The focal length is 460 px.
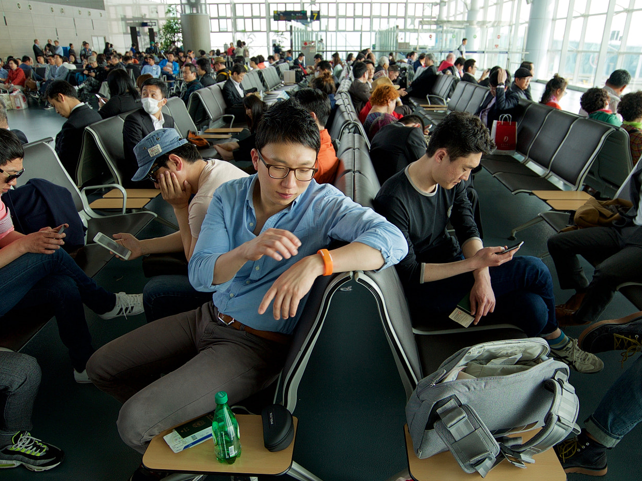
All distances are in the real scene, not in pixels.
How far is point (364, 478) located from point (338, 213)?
1.13 metres

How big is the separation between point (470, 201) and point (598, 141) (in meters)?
1.88

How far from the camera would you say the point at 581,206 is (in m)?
3.26

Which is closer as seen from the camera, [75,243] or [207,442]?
[207,442]

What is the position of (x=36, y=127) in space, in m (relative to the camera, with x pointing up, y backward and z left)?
(2.22, -9.36, 5.62)

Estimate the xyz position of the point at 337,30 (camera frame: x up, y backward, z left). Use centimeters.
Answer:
(1301, -2914, -104)

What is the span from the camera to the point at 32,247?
2136 millimetres

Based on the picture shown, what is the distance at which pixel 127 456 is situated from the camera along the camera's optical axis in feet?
6.64

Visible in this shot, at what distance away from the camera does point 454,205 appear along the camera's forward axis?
2461mm

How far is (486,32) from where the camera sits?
895 inches

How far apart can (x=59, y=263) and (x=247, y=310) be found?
128cm

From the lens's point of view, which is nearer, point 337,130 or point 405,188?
point 405,188

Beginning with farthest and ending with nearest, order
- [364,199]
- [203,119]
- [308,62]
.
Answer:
1. [308,62]
2. [203,119]
3. [364,199]

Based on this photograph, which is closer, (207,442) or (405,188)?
(207,442)

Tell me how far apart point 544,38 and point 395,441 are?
15.8 metres

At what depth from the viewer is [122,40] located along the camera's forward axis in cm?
2562

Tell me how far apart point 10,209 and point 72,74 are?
12.2 m

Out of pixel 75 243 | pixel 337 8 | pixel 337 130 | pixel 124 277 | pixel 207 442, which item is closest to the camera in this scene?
pixel 207 442

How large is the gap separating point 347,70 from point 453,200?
41.3 feet

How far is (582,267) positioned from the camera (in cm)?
365

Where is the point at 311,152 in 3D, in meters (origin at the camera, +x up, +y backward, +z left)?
(0.30, -1.60, 0.03)

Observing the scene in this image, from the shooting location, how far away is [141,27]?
24612 millimetres

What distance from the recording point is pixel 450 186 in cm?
220
